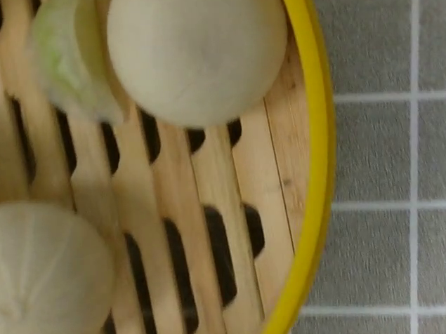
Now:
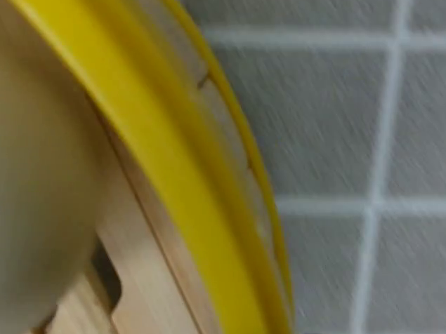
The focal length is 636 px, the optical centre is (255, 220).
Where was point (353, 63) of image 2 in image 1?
[391, 114]
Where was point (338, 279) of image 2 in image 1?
[394, 258]
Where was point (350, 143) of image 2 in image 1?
[394, 163]
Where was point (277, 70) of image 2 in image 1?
[346, 120]
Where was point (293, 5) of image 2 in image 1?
[353, 83]
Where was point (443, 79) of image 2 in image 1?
out of view
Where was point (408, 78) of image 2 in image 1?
[426, 121]
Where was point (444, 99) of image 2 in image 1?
out of view
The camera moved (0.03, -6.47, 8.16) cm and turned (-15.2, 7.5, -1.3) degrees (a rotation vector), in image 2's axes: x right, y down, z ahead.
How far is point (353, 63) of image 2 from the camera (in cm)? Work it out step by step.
Match in image 1: (391, 114)
Lens distortion: small
Without the rotation = (391, 114) rotated by (15.2, -7.5, 1.3) degrees = (318, -65)
Parallax in y = -65 - 63 = -128 px
Pixels from centre = -65 - 220 = -285 px
Depth = (focal length · move down - pixels from centre · move ahead) / parallax = (636 · (-6.47) - (-285) · 8.16) / (-128) = (-4114.92 - (-2325.6)) / (-128) = -1789.32 / (-128) = 14.0 cm
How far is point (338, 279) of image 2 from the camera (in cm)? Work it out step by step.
Match in image 1: (394, 258)
Lens distortion: small
Without the rotation = (394, 258) rotated by (15.2, -7.5, 1.3) degrees = (311, 90)
Parallax in y = 90 - 279 = -189 px
Pixels from centre = 90 - 220 = -130 px
Depth = (focal length · move down - pixels from centre · move ahead) / parallax = (636 · (-6.47) - (-130) · 8.16) / (-189) = (-4114.92 - (-1060.8)) / (-189) = -3054.12 / (-189) = 16.2 cm
